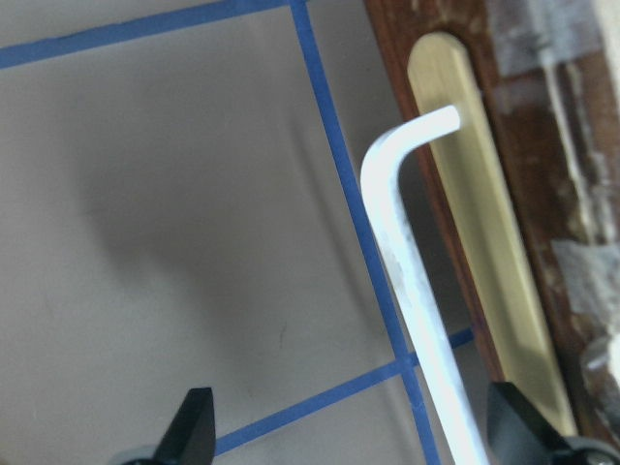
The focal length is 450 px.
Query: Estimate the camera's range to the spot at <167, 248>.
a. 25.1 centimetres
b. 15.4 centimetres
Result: a
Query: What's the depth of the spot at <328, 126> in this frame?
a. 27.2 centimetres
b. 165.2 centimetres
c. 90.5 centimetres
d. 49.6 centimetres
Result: a
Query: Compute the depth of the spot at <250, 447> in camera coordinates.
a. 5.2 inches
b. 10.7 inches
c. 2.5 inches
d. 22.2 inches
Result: b
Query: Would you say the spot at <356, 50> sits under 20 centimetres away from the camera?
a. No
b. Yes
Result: a
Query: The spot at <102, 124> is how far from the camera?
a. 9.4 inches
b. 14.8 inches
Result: a
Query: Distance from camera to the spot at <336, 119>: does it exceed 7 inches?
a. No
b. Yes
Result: b
